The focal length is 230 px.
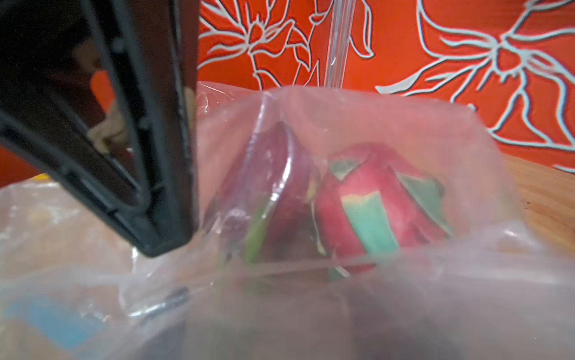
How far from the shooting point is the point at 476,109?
443 mm

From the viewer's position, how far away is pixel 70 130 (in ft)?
0.203

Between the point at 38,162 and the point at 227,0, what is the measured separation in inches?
17.30

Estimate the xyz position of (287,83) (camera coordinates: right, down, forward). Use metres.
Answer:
(-0.003, -0.222, 0.548)

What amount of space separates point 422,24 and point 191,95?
1.824ft

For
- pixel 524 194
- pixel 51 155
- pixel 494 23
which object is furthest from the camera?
pixel 494 23

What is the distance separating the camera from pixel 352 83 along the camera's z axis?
0.612m

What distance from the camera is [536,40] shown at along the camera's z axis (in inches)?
14.43

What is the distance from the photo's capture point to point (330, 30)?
567 millimetres

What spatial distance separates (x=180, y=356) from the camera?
73mm

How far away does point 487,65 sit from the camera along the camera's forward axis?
414mm

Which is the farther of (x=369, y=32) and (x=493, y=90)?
(x=369, y=32)

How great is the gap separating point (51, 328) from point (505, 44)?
2.110 ft

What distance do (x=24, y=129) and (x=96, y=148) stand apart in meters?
0.016

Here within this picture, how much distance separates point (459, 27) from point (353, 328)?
0.538 meters

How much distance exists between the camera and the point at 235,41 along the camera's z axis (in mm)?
421

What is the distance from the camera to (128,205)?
63 mm

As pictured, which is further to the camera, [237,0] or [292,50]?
[292,50]

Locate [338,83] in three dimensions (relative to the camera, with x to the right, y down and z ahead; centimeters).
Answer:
(14.0, -25.0, 63.3)

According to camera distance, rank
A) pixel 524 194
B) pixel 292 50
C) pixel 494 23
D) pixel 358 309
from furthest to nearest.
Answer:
1. pixel 292 50
2. pixel 494 23
3. pixel 524 194
4. pixel 358 309

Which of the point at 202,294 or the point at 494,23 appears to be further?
the point at 494,23

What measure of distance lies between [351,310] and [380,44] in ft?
1.933

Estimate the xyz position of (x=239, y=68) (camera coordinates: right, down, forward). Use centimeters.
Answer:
(-10.1, -21.3, 44.9)
